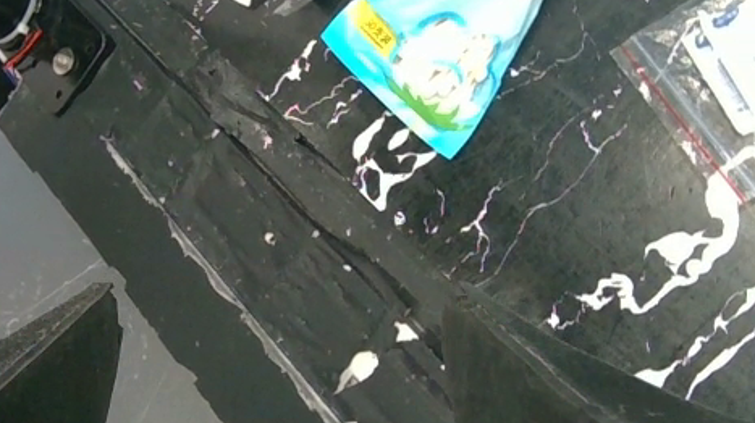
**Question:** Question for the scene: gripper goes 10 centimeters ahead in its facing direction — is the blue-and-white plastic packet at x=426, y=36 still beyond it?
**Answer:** yes

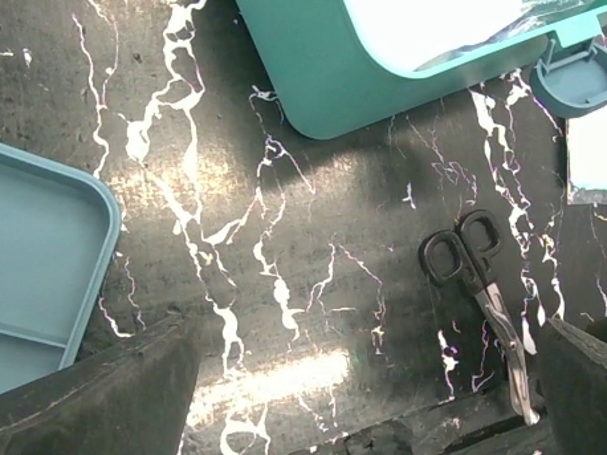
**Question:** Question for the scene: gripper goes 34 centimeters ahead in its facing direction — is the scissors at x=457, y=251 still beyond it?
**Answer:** no

